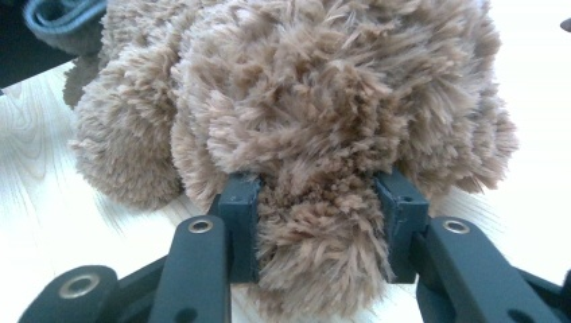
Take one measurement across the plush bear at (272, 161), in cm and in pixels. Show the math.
Real span ≈ 20.2 cm
Opposite edges: (77, 161), (507, 161)
Span in the image = 507 - 77 = 430 px
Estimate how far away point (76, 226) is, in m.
0.185
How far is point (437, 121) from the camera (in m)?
0.083
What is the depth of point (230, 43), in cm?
8.2
